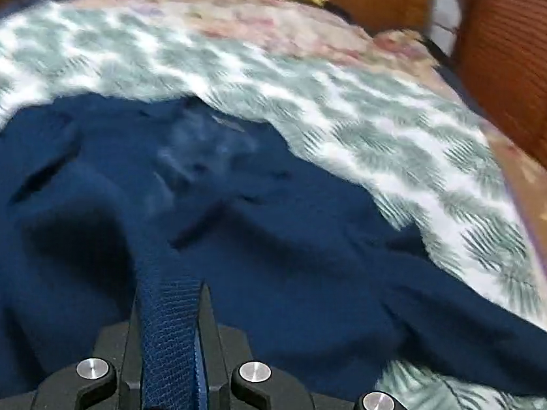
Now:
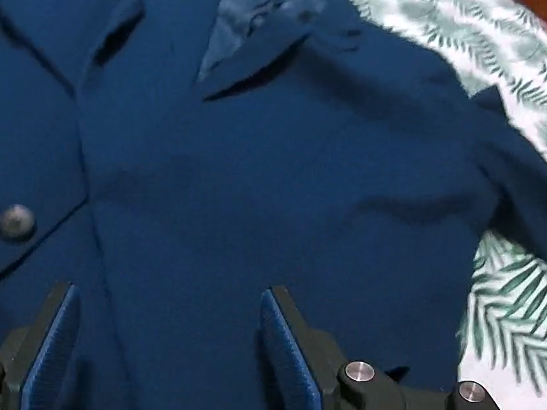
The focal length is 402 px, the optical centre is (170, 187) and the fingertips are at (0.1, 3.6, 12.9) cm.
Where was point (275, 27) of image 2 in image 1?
[208, 176]
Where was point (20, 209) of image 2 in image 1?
out of view
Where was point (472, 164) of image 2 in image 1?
[380, 306]
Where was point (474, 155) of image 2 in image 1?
[382, 296]
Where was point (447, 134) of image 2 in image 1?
[360, 277]
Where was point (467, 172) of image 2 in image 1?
[374, 313]
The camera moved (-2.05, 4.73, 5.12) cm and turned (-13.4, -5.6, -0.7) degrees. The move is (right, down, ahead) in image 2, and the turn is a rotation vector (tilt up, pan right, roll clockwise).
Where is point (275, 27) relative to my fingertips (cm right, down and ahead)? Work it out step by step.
Same point in image 1: (208, 176)
Lens distortion: too large to triangulate
Estimated depth ≈ 29.9 cm
Right of the camera ≈ 8.5 cm
Down from the camera ≈ -12.9 cm
Offset = (right, down, depth) - fingertips = (8.5, -12.9, 29.9) - (0.1, 3.6, 12.9) = (8.4, -16.5, 17.0) cm
Between the fingers? no
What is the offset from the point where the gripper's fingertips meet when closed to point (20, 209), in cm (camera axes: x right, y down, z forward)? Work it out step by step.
Same point in image 1: out of view, so can't triangulate
Estimated depth ≈ 18.0 cm
Right of the camera ≈ -7.1 cm
Down from the camera ≈ 1.0 cm
Offset = (right, down, depth) - fingertips = (-7.1, 1.0, 18.0) - (0.1, 3.6, 12.9) = (-7.2, -2.6, 5.1) cm
Between the fingers? no
